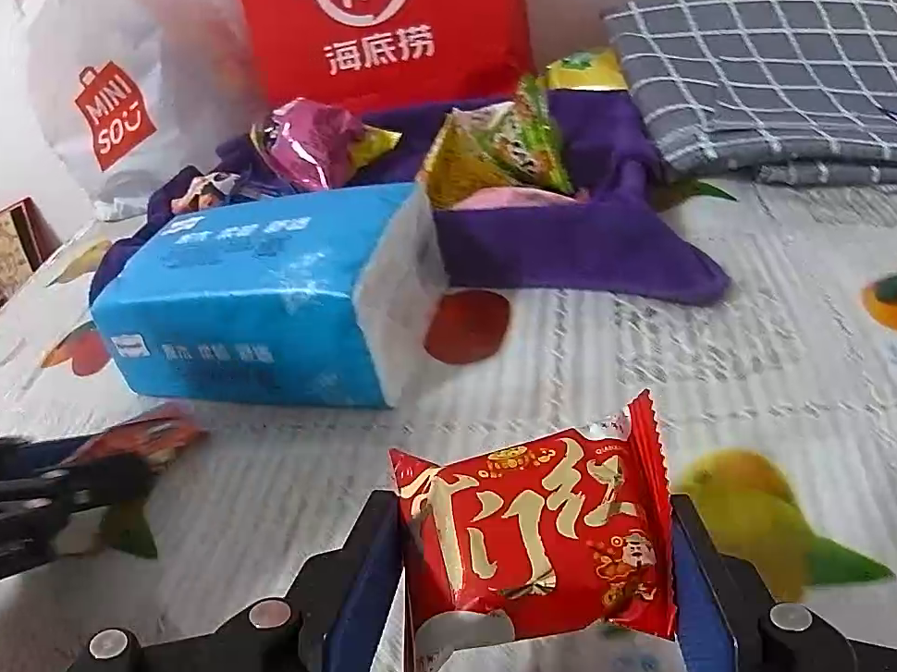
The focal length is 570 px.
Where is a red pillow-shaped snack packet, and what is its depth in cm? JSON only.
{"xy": [537, 538], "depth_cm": 9.8}
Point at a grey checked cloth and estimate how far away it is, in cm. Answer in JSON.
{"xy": [804, 87], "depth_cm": 36.6}
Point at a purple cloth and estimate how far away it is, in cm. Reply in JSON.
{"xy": [609, 241], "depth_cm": 24.7}
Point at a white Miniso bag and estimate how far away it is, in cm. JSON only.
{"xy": [137, 67], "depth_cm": 36.0}
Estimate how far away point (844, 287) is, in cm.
24.3
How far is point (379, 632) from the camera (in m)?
0.088
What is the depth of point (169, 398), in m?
0.237
